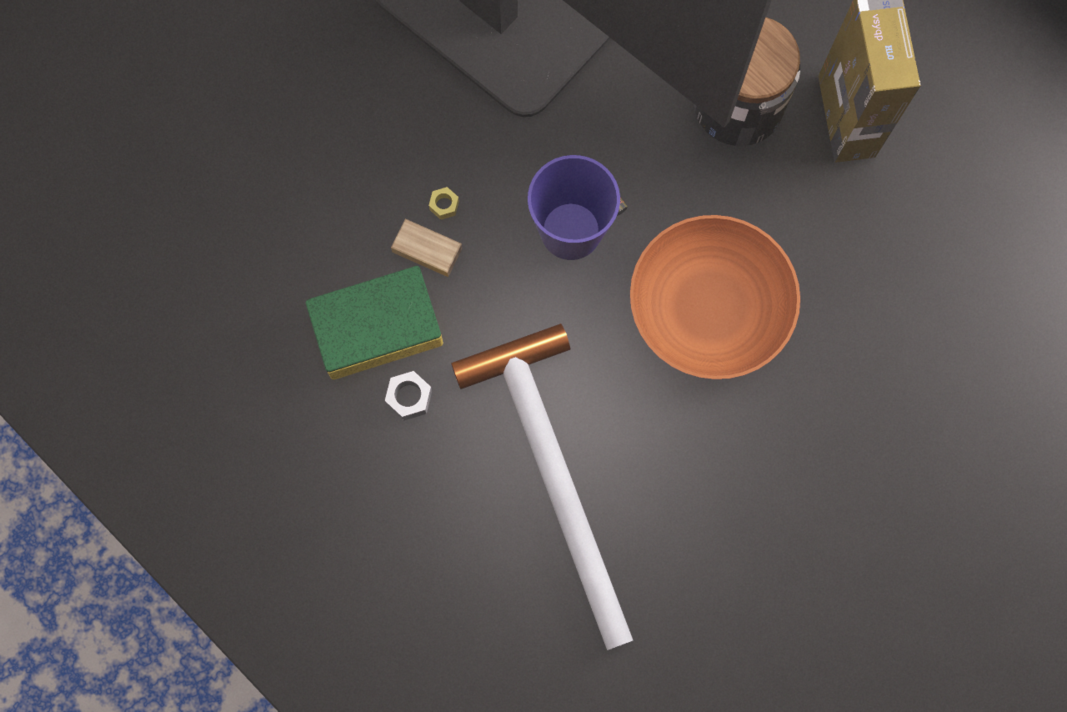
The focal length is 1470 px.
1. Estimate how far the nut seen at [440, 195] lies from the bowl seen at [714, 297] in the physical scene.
Approx. 0.3 metres.
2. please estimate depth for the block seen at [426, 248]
Approx. 1.4 metres.
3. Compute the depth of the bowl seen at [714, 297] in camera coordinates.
Approx. 1.4 metres.
